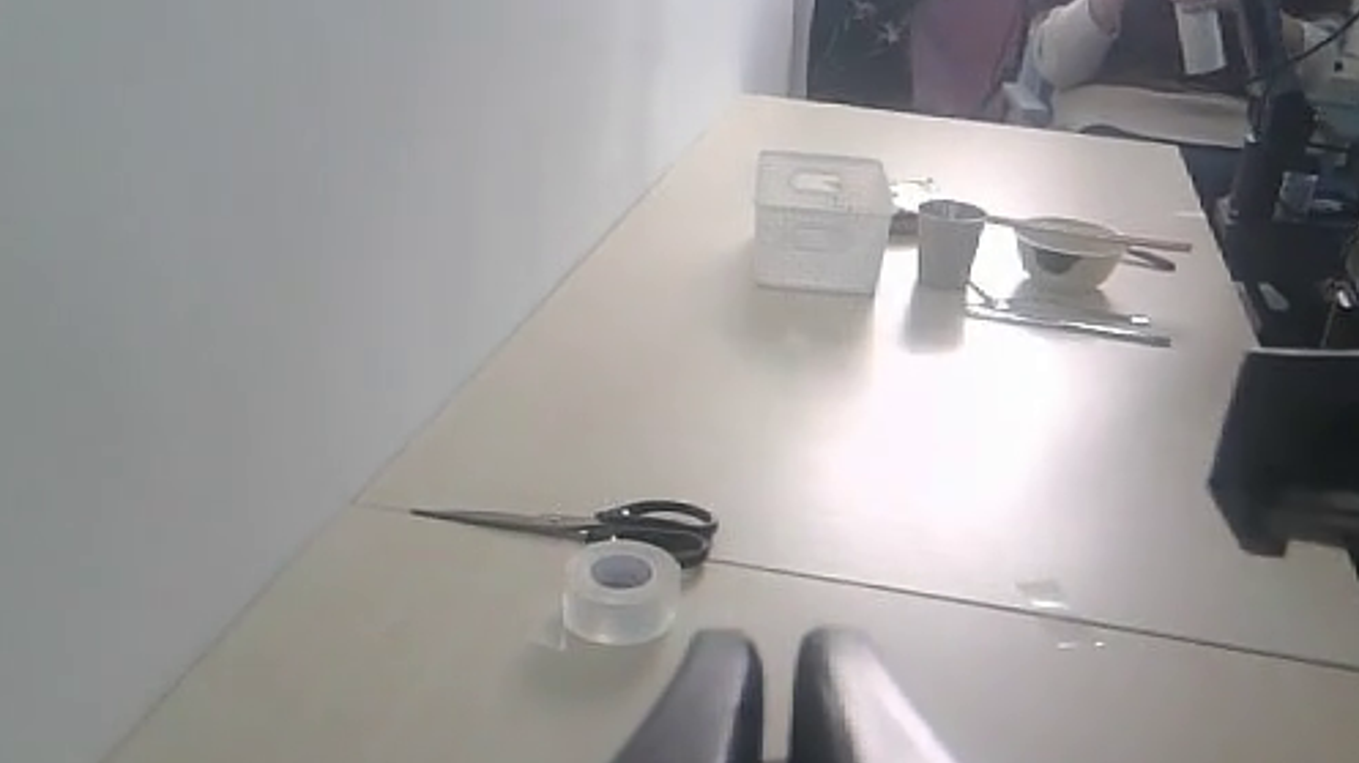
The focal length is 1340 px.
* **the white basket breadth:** 0.12 m
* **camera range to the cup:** 1.29 m
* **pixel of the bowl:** x=1070, y=247
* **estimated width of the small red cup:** not in the image
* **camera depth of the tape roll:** 0.78 m
